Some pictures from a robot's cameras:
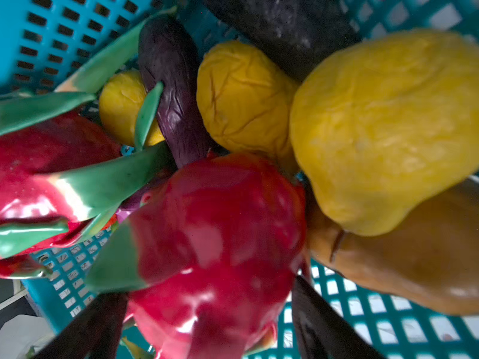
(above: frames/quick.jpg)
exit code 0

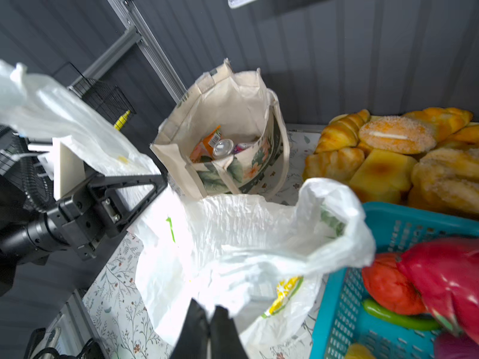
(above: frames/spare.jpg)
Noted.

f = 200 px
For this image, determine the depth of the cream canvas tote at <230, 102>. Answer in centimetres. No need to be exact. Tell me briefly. About 53 cm from the camera.
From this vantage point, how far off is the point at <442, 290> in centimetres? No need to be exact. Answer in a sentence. The depth is 25 cm.
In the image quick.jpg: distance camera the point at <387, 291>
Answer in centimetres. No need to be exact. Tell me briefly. 9 cm, roughly.
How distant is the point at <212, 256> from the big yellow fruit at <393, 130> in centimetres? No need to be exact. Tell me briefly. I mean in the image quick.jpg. 6 cm or so.
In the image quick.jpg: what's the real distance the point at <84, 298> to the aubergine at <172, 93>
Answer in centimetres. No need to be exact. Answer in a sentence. I get 22 cm.
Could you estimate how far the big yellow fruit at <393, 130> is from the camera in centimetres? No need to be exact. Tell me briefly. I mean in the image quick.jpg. Looks like 6 cm.
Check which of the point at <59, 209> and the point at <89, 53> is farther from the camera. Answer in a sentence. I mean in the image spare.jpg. The point at <89, 53> is the farther one.
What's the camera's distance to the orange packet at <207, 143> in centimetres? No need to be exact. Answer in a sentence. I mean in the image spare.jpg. The orange packet at <207, 143> sits about 52 cm away.
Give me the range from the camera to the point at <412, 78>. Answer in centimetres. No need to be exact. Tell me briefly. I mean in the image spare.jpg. Roughly 43 cm.
